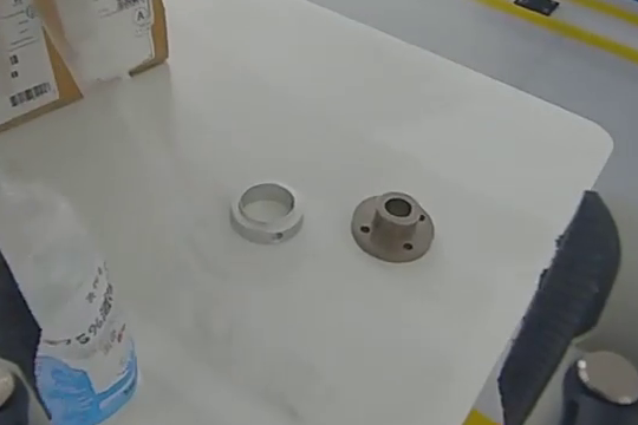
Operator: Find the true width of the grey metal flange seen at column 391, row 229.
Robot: 0.054 meters.
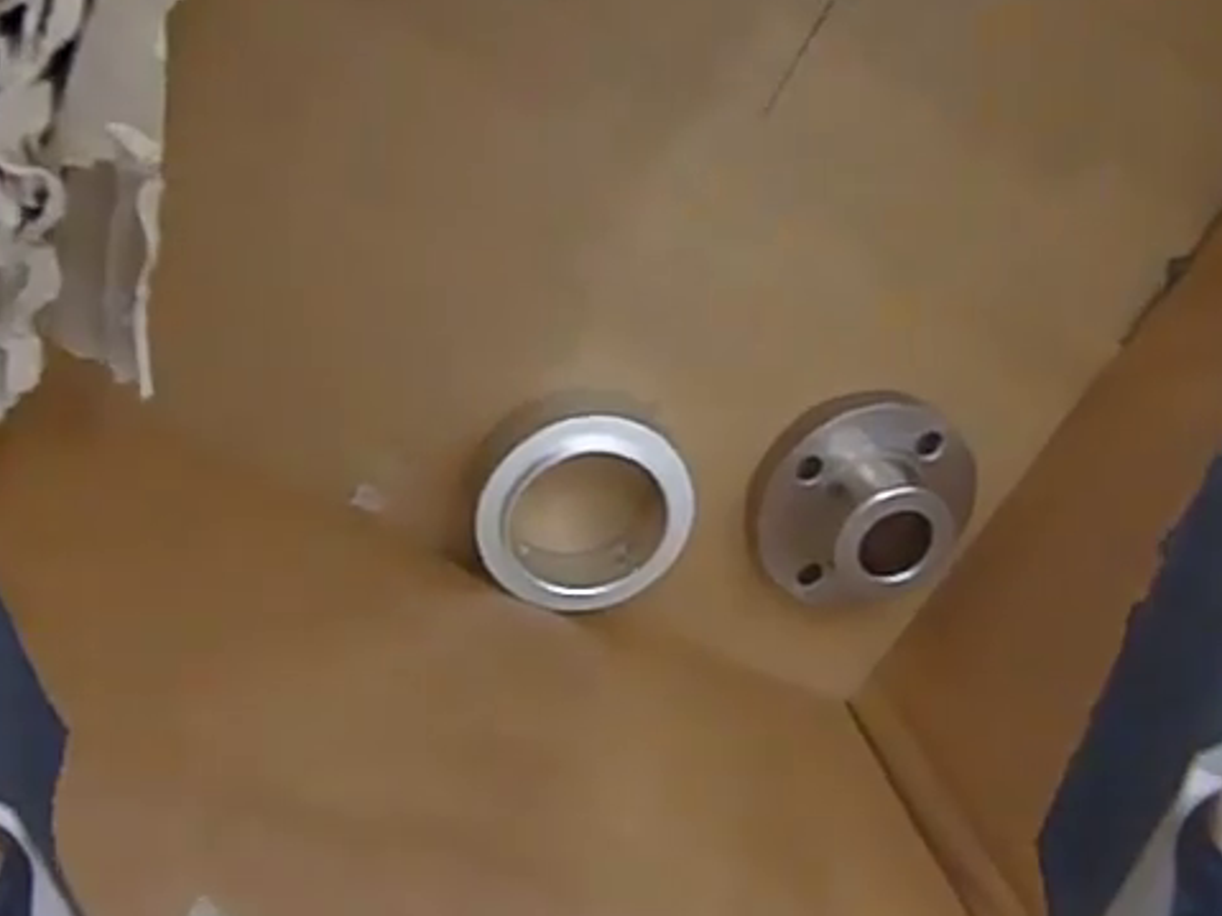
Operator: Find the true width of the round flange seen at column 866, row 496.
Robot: 0.056 meters.
